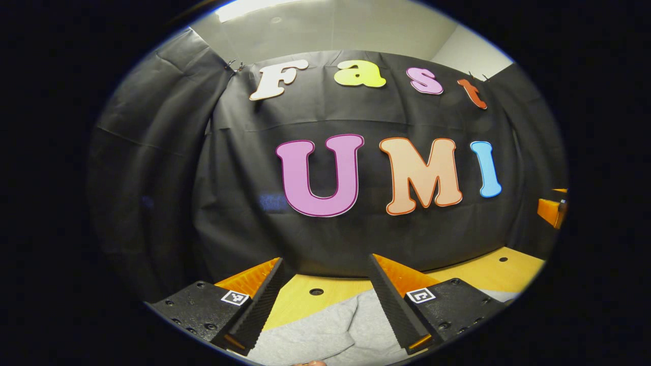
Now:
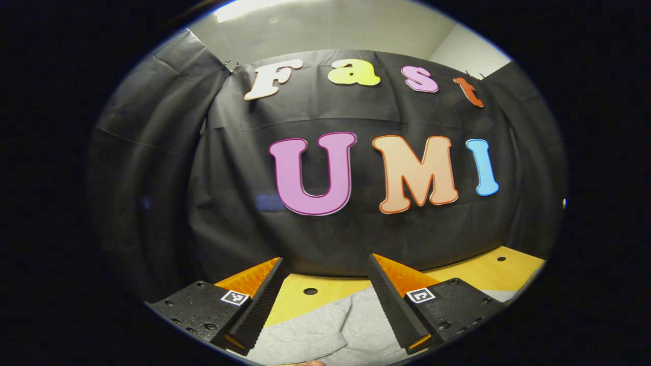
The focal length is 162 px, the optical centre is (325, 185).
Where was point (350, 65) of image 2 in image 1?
[355, 66]
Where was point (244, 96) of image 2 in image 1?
[250, 96]
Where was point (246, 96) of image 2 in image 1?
[251, 97]
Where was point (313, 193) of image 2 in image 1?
[320, 195]
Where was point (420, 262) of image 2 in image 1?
[424, 263]
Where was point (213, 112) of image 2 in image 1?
[218, 112]
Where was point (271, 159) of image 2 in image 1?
[278, 160]
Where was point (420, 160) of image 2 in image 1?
[426, 163]
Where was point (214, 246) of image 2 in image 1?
[219, 247]
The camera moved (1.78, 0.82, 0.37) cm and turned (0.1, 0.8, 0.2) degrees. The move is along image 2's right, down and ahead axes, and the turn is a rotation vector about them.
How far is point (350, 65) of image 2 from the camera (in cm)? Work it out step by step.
Match in image 1: (355, 66)
Lens distortion: too large to triangulate
Depth by eye ≈ 65.2 cm
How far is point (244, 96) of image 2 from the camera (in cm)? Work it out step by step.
Match in image 1: (250, 96)
Lens distortion: too large to triangulate
Depth by eye ≈ 66.4 cm
